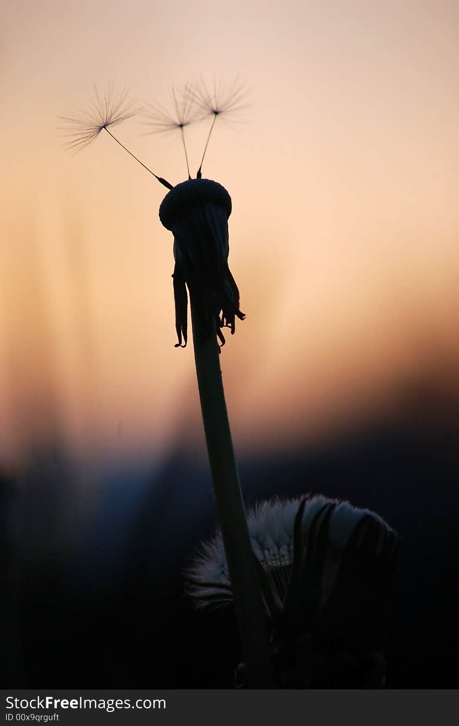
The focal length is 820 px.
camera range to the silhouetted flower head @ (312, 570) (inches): 4.1
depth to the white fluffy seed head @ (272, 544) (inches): 4.5
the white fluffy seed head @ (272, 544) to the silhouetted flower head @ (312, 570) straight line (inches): 0.4
